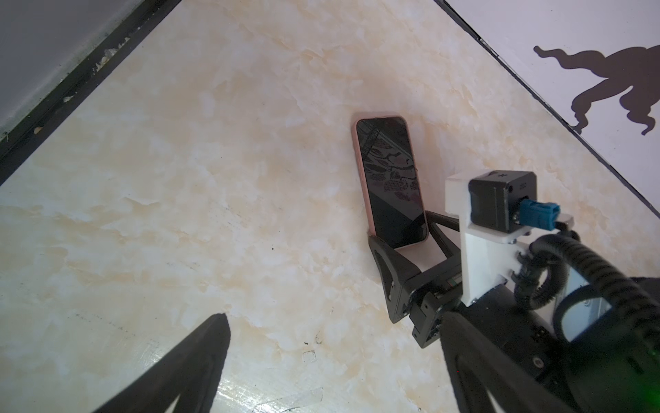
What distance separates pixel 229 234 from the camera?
0.738ft

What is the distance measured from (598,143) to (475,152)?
1.096 ft

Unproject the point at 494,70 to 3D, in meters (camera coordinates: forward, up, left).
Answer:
(0.370, 0.191, -0.259)

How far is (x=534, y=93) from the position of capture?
1.316 feet

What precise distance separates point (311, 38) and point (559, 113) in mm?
482

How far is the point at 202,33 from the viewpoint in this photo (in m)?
0.243

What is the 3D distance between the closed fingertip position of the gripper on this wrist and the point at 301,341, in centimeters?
16.3

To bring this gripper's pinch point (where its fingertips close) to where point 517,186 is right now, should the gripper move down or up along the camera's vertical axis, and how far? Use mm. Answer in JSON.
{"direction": "up", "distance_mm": 57}

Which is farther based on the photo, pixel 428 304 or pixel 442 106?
pixel 442 106

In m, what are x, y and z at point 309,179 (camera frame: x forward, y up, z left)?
(0.256, 0.019, 0.026)

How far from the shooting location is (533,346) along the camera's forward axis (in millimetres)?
153

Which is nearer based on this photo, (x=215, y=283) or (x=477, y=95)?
(x=215, y=283)

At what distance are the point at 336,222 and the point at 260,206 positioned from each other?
0.273 ft

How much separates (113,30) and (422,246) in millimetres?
396

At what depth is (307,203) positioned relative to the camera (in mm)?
252

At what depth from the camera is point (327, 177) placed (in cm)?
26.3

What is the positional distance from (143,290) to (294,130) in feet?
0.648

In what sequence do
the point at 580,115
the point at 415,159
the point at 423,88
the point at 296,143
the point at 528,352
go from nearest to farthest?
the point at 528,352
the point at 296,143
the point at 415,159
the point at 423,88
the point at 580,115

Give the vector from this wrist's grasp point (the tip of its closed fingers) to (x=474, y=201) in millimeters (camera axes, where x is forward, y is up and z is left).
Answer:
(59, 48, -94)

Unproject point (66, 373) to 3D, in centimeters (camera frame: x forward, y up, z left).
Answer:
(17.8, -12.7, 20.5)

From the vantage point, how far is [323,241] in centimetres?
25.1

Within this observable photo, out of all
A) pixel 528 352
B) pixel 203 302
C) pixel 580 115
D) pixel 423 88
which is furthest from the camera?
pixel 580 115

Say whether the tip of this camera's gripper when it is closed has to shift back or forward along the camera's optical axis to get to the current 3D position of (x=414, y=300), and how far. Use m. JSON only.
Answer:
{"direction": "forward", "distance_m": 0.097}

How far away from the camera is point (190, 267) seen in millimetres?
211

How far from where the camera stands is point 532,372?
144 mm

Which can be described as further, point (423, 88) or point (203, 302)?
point (423, 88)
